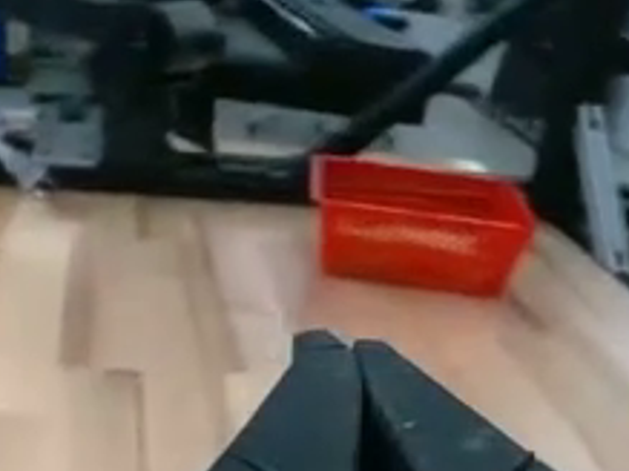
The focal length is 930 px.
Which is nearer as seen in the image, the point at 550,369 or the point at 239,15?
the point at 550,369

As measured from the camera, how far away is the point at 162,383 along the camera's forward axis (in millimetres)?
476

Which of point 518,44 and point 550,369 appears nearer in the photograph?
point 550,369

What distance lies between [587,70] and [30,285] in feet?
1.720

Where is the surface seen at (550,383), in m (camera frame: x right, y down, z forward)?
(0.133, 0.084, 0.537)

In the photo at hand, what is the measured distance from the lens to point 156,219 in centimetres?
67.9

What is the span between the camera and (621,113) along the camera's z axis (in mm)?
863

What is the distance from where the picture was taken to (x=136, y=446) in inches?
16.70

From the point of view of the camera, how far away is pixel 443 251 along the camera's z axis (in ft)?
2.092

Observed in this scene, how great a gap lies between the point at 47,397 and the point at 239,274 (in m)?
0.193

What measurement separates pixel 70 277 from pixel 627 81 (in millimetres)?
544

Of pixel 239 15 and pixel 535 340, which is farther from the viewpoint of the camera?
pixel 239 15

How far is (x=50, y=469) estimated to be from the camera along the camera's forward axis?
40.0 cm

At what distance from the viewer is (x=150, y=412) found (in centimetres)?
45.0

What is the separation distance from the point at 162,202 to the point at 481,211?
0.250 m

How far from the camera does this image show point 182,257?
2.055 feet

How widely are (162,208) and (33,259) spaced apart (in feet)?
0.441

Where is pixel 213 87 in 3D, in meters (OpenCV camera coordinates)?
(-0.097, -0.140, 0.877)

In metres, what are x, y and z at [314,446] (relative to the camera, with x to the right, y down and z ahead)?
(0.000, 0.018, 0.078)

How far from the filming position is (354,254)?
639 millimetres

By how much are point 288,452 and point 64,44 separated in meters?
0.702
